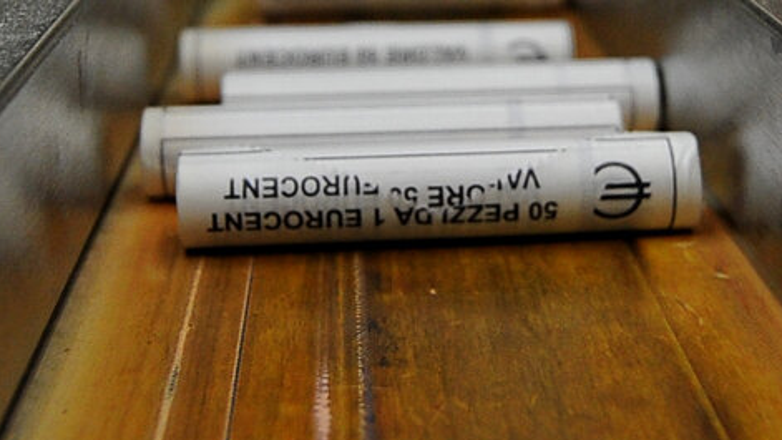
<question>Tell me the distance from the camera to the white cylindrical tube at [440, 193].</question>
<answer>Around 0.232 m</answer>
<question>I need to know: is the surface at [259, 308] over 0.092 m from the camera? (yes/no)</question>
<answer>Yes</answer>
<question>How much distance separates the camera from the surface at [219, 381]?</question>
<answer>Around 0.203 m</answer>
